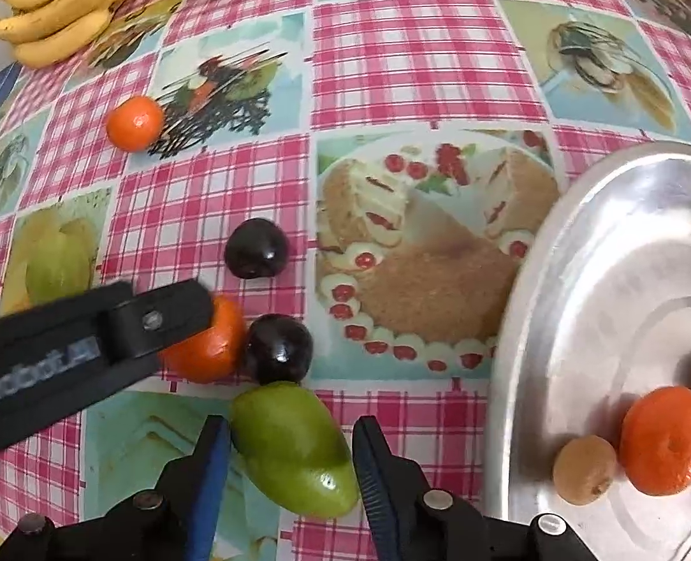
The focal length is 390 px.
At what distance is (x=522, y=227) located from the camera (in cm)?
15.6

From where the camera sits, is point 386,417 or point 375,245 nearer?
point 386,417

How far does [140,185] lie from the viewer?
0.204 m

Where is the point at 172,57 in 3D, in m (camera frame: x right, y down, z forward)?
(-0.121, -0.173, 0.239)

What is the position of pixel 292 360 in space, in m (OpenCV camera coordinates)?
(-0.019, 0.029, 0.138)

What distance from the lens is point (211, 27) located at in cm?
24.0

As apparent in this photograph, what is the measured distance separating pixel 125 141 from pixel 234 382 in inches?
6.07

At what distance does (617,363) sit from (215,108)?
0.803 ft

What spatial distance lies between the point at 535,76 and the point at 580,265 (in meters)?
0.117

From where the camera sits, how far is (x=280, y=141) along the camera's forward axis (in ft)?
0.626

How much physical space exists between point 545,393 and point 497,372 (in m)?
0.039

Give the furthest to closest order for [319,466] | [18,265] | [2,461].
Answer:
1. [18,265]
2. [2,461]
3. [319,466]

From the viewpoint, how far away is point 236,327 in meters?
0.144

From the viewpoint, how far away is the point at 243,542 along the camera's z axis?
13.2 centimetres

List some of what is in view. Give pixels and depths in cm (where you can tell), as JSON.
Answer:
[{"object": "green oval fruit", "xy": [292, 452], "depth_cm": 10.8}, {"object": "steel plate", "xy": [608, 270], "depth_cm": 14.0}, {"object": "dark plum", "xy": [277, 348], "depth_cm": 13.6}, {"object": "tangerine", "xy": [663, 440]}]

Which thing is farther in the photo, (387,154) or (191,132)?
(191,132)

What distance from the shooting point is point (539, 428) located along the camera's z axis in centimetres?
12.5

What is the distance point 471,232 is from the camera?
0.159m
